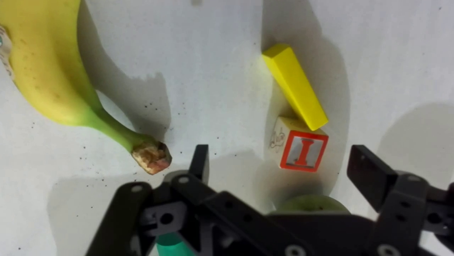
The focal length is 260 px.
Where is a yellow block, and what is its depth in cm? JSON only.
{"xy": [279, 57], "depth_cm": 16.2}
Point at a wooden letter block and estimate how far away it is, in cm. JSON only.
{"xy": [298, 143], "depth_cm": 18.4}
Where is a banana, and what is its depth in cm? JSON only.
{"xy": [38, 21], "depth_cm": 13.5}
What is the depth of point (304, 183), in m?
0.232
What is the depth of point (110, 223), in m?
0.089
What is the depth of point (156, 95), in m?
0.188
